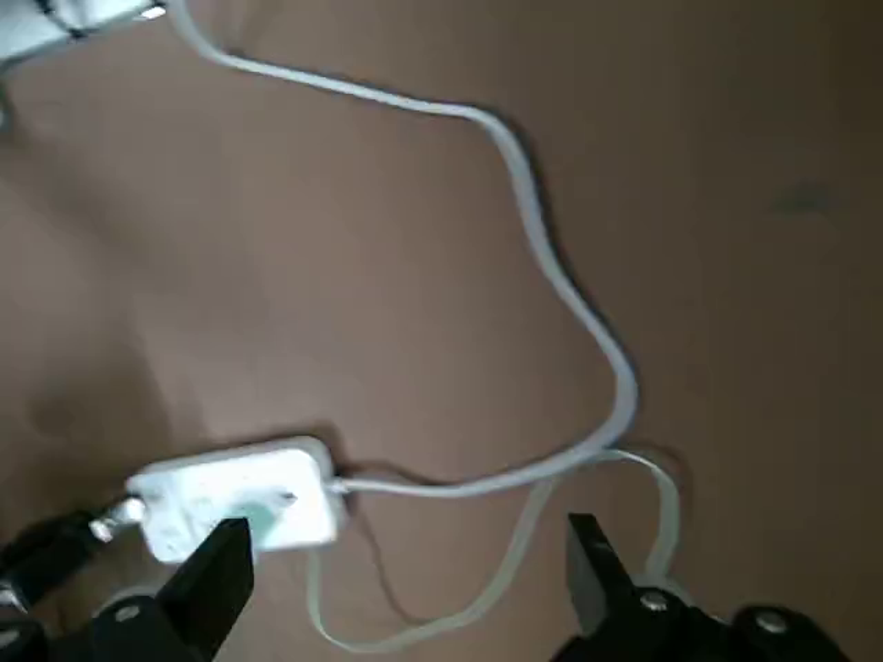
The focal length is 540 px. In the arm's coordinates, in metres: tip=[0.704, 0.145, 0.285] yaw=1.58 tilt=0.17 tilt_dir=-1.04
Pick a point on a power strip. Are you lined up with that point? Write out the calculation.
Power strip: pixel (278, 482)
Where the gripper would land: (484, 332)
Error right in the image ≈ -0.170 m
Error up in the image ≈ -0.124 m
Image right, in the arm's axes = (cos(yaw), sin(yaw)) = (cos(1.58), sin(1.58)) = (-0.009, 1.000)
Image up, in the arm's axes = (-sin(yaw), cos(yaw)) = (-1.000, -0.009)
Move = error right × image right + error up × image up = -0.170 × (-0.009, 1.000) + (-0.124) × (-1.000, -0.009) = (0.126, -0.169) m
Target = tip + move = (0.704, 0.145) + (0.126, -0.169) = (0.830, -0.024) m
Length of the move = √(0.126² + (-0.169)²) = 0.211 m
Lined up (within 0.02 m)? 0.211 ≥ 0.02, so no
